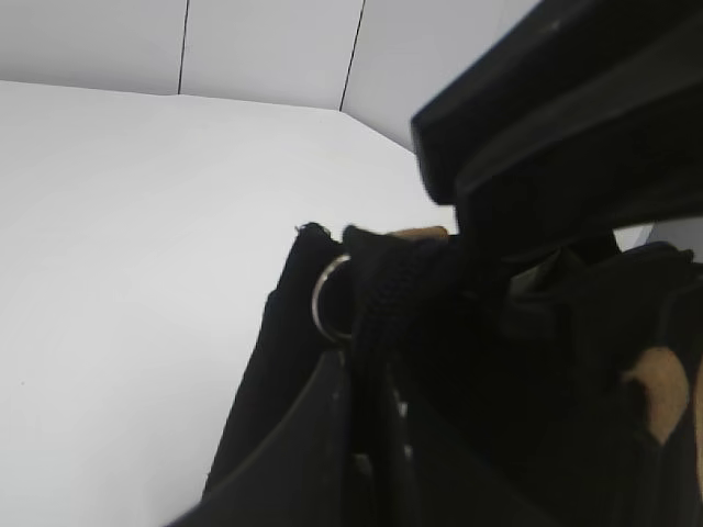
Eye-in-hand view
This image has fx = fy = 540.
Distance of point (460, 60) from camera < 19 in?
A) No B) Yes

A

